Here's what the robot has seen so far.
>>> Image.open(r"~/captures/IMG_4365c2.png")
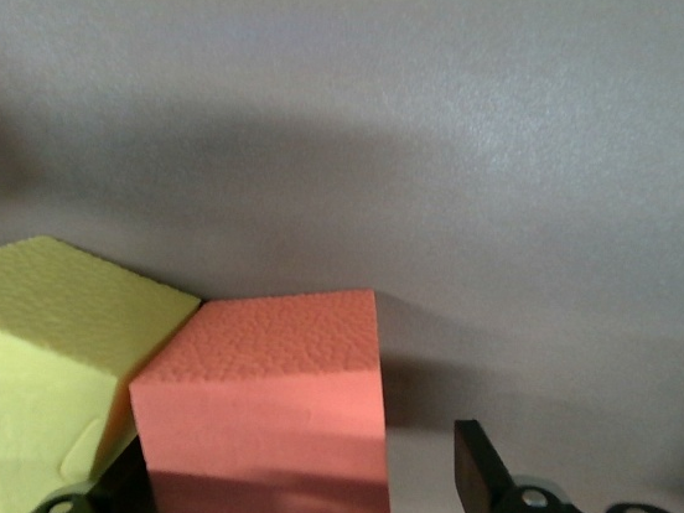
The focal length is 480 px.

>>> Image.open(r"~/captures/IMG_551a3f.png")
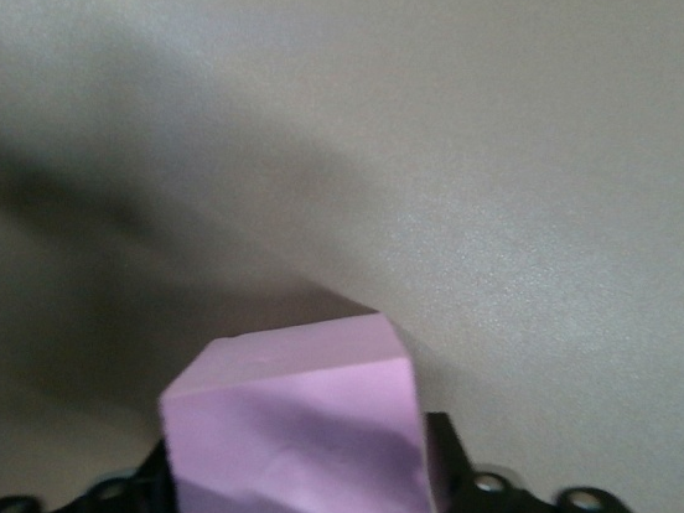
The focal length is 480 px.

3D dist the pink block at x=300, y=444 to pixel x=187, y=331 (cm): 7
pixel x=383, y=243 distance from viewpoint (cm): 17
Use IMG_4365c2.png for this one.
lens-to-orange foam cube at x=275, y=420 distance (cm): 11
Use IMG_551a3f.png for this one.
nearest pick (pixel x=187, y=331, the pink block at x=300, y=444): pink block at x=300, y=444
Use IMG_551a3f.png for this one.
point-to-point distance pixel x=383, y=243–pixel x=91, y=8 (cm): 13
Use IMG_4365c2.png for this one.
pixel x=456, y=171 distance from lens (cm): 15
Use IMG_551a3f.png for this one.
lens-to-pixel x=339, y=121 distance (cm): 17
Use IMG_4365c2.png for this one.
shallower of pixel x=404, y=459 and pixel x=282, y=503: pixel x=282, y=503
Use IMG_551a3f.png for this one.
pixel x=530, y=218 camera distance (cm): 17
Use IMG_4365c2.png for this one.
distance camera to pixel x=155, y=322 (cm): 14
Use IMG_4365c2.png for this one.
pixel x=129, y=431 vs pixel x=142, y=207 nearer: pixel x=129, y=431
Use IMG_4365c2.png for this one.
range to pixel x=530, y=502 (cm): 10
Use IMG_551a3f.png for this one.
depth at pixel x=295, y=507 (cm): 12
